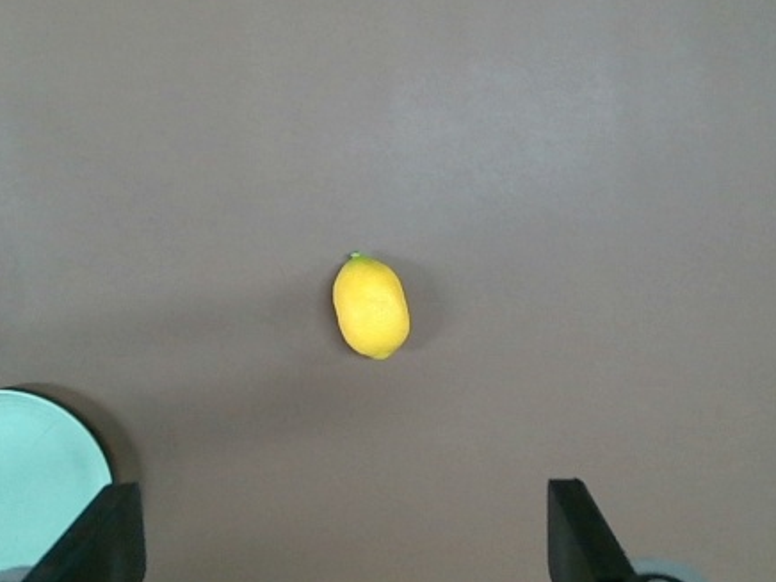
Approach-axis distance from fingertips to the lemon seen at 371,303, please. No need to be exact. 0.41 m
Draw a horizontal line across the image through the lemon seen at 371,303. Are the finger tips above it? nope
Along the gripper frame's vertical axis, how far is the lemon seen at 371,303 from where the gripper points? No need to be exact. 0.04 m down
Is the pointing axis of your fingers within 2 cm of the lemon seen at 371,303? nope
